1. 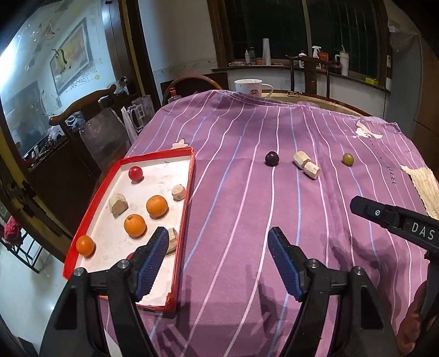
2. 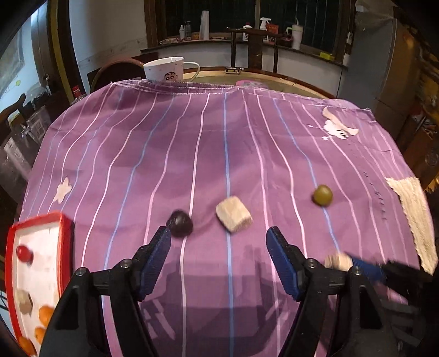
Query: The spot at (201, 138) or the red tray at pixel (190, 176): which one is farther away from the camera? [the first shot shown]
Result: Of the spot at (201, 138) and the red tray at pixel (190, 176), the more distant from the viewpoint is the spot at (201, 138).
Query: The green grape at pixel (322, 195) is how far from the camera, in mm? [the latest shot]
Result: Seen from the camera, the green grape at pixel (322, 195) lies at a depth of 180 millimetres.
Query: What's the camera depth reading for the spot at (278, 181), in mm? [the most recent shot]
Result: The spot at (278, 181) appears at a camera distance of 203 millimetres.
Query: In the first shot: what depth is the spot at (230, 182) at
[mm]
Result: The distance from the camera to the spot at (230, 182) is 289 millimetres.
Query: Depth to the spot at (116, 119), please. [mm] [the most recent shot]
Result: The z-distance from the camera to the spot at (116, 119) is 291 millimetres.
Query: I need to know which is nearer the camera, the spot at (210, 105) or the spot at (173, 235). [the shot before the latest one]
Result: Of the spot at (210, 105) and the spot at (173, 235), the one in front from the camera's view is the spot at (173, 235).
